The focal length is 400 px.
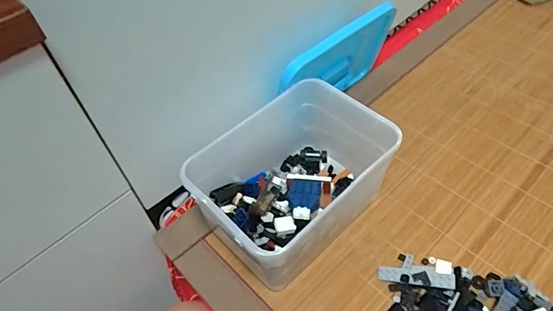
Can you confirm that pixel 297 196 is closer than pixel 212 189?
Yes

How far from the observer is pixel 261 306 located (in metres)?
0.446

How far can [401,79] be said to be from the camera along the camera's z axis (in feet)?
2.183

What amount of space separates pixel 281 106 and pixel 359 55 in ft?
0.611

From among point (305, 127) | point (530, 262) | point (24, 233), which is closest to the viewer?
point (24, 233)

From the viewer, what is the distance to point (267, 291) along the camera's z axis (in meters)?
0.457

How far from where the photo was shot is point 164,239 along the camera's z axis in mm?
514

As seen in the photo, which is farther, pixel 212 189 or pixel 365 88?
pixel 365 88

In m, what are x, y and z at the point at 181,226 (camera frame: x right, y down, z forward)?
(-0.121, 0.091, 0.516)

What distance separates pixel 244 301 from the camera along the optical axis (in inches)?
17.68

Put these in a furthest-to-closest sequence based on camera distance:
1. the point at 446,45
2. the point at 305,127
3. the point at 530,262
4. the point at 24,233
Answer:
the point at 446,45 > the point at 305,127 > the point at 530,262 > the point at 24,233

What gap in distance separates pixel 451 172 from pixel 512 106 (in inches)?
6.69

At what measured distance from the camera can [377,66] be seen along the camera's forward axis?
2.264 feet

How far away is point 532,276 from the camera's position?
445 mm

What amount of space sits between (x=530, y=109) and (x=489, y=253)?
10.48 inches

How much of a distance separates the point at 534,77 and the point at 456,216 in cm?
31.8

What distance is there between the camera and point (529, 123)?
0.585 metres

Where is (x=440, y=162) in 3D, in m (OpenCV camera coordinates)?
(0.226, 0.010, 0.558)

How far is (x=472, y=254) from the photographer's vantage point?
1.534 feet

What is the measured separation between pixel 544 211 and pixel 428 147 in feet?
0.521

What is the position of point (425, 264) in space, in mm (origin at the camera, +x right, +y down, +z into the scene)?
(171, 125, 464)

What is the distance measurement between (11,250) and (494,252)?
518 mm

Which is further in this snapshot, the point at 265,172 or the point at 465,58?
the point at 465,58
